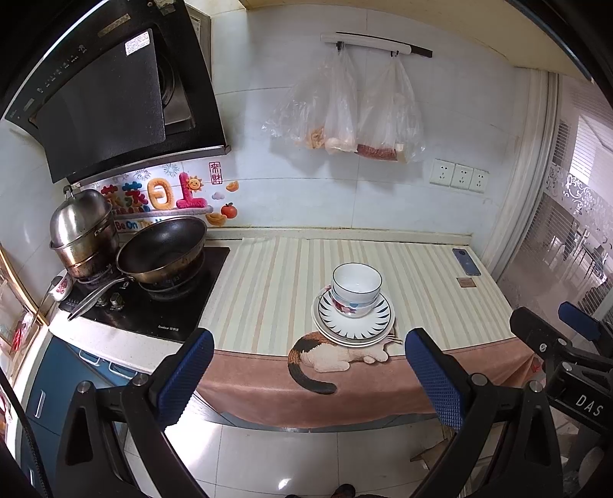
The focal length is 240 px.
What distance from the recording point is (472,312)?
58.2cm

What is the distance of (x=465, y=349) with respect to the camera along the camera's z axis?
1.592ft

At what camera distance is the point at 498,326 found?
526 mm

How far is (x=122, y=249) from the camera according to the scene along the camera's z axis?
561 mm

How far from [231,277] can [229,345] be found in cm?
24.1

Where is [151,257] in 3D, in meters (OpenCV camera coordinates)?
(-0.511, -0.007, 0.643)

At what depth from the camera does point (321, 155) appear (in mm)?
675

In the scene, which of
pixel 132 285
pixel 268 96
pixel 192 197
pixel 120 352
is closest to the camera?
pixel 120 352

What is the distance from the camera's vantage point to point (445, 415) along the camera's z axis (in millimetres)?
65

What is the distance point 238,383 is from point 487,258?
3.265ft

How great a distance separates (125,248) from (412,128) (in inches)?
36.45

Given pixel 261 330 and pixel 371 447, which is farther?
pixel 371 447

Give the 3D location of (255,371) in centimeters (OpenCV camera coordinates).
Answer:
(-11.6, 24.4, 46.2)

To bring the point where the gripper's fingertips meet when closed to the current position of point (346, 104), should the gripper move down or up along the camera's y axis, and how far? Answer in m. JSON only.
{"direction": "up", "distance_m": 0.432}

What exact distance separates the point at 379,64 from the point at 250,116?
406 mm

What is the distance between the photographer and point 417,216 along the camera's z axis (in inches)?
31.49

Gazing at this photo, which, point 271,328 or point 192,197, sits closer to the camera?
point 271,328

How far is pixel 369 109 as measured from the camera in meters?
0.518

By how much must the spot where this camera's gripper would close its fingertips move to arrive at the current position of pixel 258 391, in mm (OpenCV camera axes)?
(-106, 244, 303)

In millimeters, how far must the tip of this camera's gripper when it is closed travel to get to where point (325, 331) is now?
397

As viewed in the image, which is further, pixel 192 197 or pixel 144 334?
pixel 192 197

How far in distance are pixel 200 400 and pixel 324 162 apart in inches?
32.00

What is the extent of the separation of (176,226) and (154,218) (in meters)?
0.227

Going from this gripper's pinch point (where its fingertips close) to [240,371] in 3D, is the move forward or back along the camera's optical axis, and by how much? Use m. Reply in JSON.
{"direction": "forward", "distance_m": 0.330}

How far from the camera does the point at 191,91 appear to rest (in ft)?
1.355

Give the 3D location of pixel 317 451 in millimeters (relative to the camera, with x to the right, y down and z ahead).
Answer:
(41, 909, 837)

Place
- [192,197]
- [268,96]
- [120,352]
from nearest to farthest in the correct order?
[120,352]
[268,96]
[192,197]
